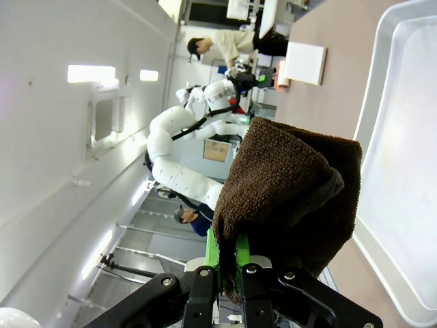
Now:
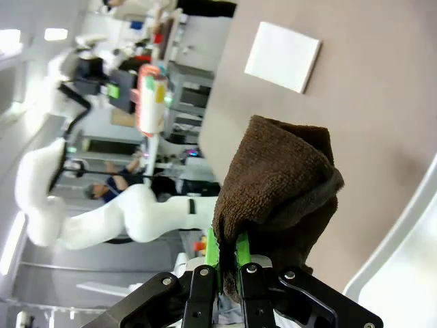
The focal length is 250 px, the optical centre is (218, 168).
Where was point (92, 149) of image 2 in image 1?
hidden
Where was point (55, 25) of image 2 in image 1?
[147, 66]
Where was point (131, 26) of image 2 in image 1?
[219, 71]
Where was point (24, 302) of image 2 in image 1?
[97, 304]
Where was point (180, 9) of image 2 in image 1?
[257, 50]
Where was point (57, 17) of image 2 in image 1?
[149, 60]
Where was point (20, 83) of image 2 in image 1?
[118, 115]
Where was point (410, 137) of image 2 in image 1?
[365, 80]
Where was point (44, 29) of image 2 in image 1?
[139, 69]
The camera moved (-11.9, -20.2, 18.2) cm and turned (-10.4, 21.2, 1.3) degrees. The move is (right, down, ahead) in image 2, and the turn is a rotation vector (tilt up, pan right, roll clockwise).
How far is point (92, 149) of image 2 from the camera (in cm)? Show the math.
Same point in image 1: hidden, so can't triangulate
Depth by eye: about 501.4 cm
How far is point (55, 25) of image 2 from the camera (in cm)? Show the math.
Same point in image 1: (147, 66)
Lens distortion: too large to triangulate
Depth by eye: about 276.5 cm
